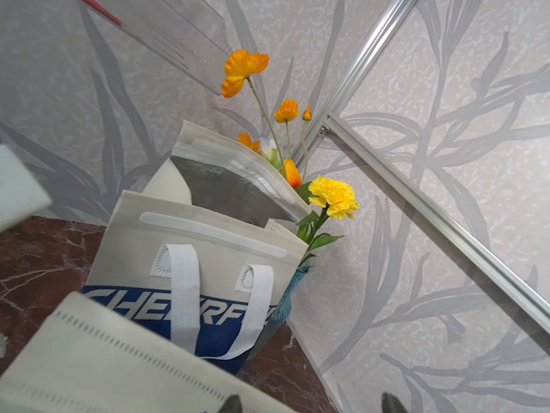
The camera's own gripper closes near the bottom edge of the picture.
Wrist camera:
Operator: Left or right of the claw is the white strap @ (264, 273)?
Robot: left
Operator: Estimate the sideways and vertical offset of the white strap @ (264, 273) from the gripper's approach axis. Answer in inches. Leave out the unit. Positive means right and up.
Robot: -2.0, -3.2
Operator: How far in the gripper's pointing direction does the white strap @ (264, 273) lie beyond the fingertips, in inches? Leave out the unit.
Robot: 7.9
